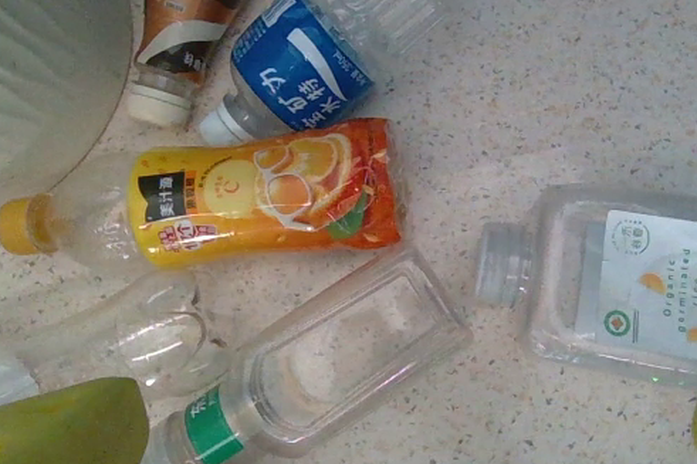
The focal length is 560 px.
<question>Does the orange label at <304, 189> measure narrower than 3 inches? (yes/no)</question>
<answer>yes</answer>
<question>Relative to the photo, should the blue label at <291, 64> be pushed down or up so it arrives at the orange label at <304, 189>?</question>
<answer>down</answer>
